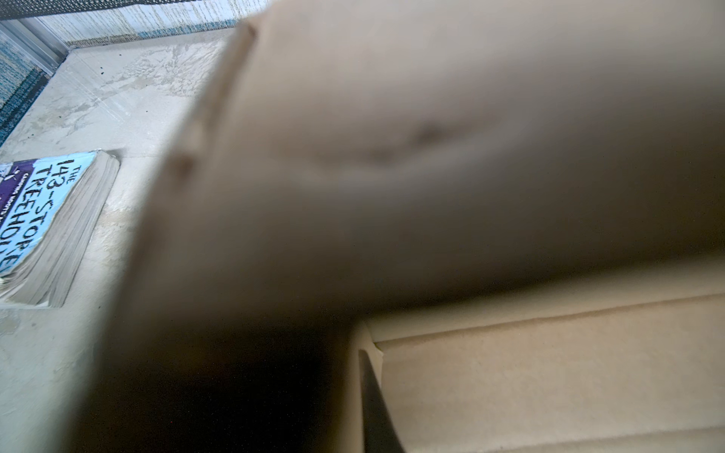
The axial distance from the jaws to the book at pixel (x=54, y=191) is 0.144 m.
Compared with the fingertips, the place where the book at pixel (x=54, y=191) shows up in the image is higher.
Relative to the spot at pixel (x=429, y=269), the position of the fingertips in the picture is lower.
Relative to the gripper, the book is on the left.
